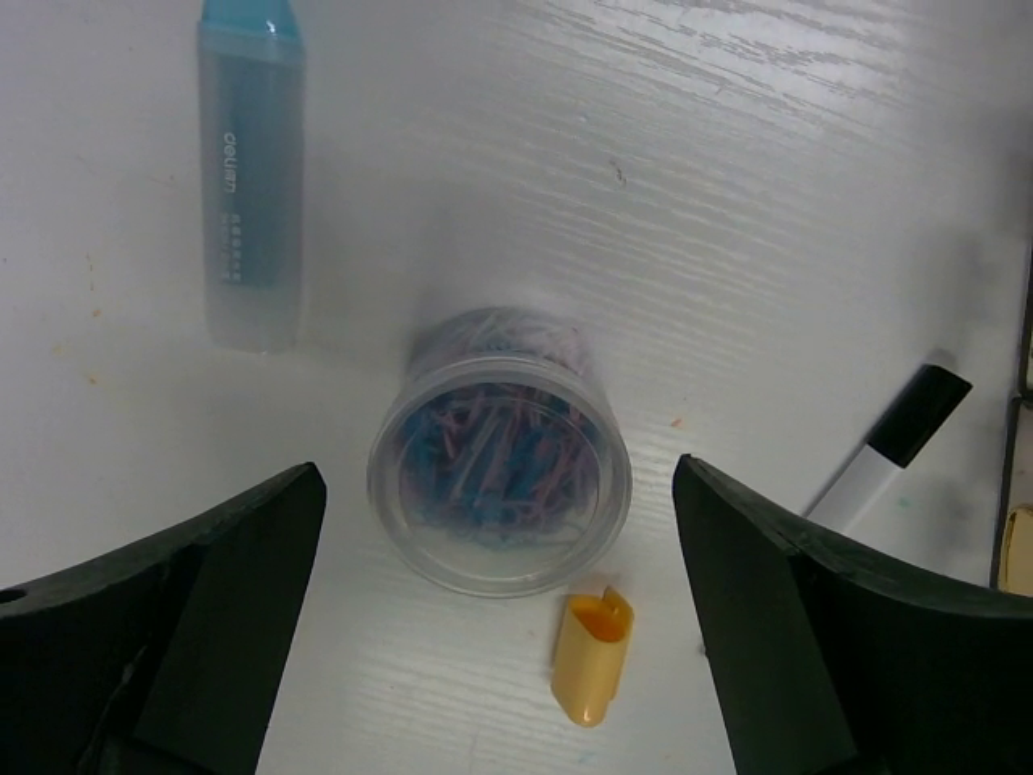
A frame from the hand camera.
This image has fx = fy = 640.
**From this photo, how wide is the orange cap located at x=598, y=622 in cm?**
2.3 cm

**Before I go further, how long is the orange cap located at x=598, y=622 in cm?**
4.3 cm

